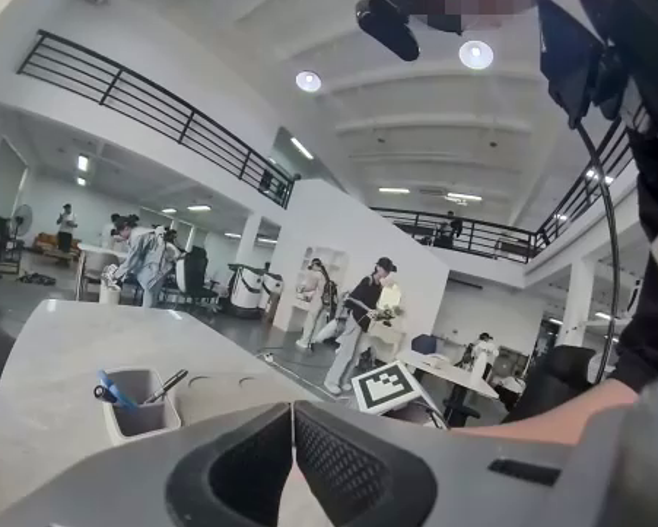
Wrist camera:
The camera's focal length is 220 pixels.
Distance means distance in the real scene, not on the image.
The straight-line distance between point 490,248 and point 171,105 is 7.34 m.
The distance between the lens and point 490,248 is 5.05 m.
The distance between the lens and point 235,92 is 3.84 m.
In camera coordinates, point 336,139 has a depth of 6.86 m.
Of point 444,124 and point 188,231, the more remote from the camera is point 188,231.
